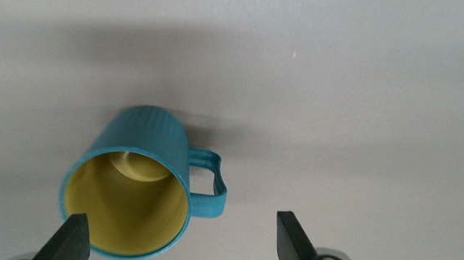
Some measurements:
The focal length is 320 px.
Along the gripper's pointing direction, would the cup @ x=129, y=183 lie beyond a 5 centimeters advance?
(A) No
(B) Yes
B
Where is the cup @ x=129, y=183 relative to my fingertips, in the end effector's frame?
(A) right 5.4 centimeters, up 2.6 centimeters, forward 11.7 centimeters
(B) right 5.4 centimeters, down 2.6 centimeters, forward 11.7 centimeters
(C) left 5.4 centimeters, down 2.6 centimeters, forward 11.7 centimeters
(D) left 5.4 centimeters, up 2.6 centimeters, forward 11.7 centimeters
C
